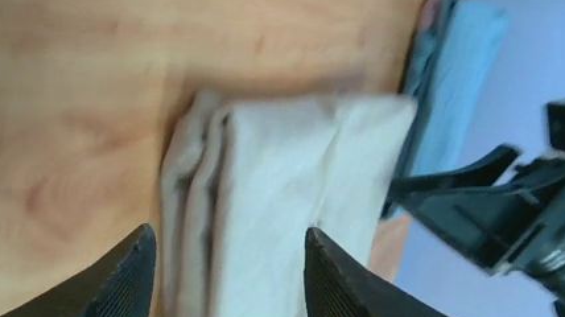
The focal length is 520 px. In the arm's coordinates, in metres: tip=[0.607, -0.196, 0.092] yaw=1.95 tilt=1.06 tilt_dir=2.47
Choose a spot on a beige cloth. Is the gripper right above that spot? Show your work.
Beige cloth: at (256, 172)
Going straight down, the gripper lands at: (70, 184)
Offset right in the picture ~ 0.081 m
Offset up in the picture ~ -0.018 m (as if seen from straight overhead; perspective puts the point's pixel above the landing spot)
Picture right, in the arm's axes = (cos(yaw), sin(yaw)) = (cos(1.95), sin(1.95)) = (-0.370, 0.929)
Picture up, in the arm's axes = (-sin(yaw), cos(yaw)) = (-0.929, -0.370)
Move = offset right * picture right + offset up * picture up = 0.081 * (-0.370, 0.929) + (-0.018) * (-0.929, -0.370) = (-0.013, 0.082) m
New position = tip + move = (0.607, -0.196) + (-0.013, 0.082) = (0.594, -0.114) m
Distance to move = sqrt((-0.013)**2 + 0.082**2) = 0.083 m
Lined up (within 0.02 m)? 0.083 >= 0.02, so no
